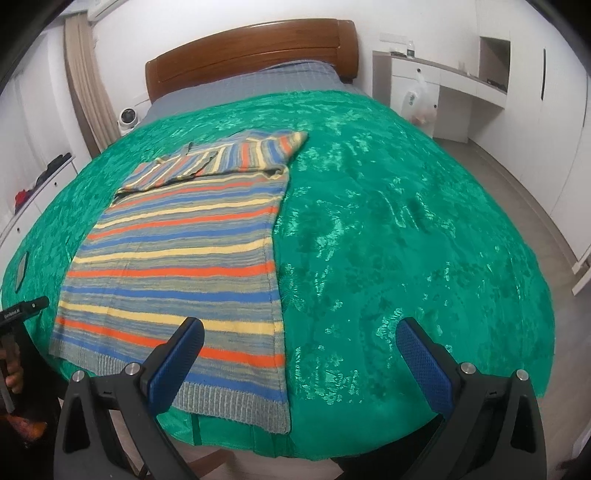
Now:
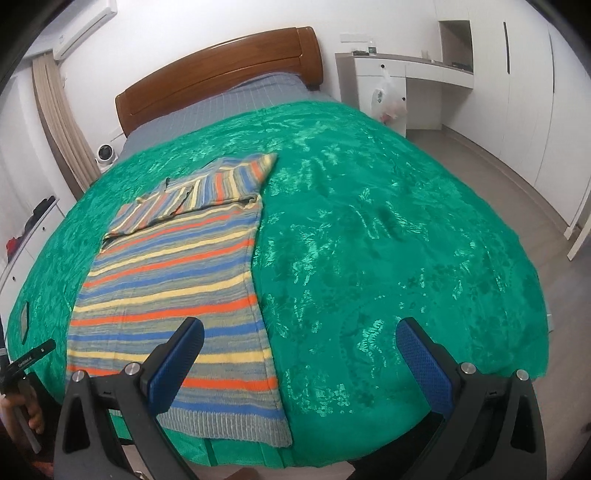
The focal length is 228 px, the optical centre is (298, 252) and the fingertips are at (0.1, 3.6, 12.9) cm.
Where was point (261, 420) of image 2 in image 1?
[260, 401]
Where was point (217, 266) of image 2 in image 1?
[235, 229]
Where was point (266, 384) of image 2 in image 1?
[272, 361]
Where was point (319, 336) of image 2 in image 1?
[337, 315]
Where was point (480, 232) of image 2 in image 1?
[505, 238]
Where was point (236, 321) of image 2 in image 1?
[250, 288]
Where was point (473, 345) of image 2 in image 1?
[492, 347]
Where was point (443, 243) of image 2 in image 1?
[469, 242]
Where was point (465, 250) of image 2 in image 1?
[490, 253]
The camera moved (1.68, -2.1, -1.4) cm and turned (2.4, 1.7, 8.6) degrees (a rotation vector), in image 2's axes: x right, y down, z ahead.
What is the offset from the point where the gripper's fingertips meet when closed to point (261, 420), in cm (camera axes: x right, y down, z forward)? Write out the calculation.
Match in image 1: (260, 401)
Lens distortion: too large to triangulate
Depth ≈ 15.4 cm
Right of the camera ≈ -3.2 cm
Down from the camera ≈ 14.4 cm
From the fingertips = (right, down, depth) - fingertips = (-3.2, 14.4, 15.4) - (0.1, 3.6, 12.9) = (-3.3, 10.8, 2.5) cm
Between the fingers? no
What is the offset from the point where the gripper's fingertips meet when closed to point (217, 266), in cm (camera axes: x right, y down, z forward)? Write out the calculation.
Match in image 1: (235, 229)
Lens distortion: too large to triangulate
Depth ≈ 27.0 cm
Right of the camera ≈ -10.0 cm
Down from the camera ≈ 1.8 cm
From the fingertips = (right, down, depth) - fingertips = (-10.0, 1.8, 27.0) - (0.1, 3.6, 12.9) = (-10.1, -1.8, 14.1) cm
Between the fingers? no
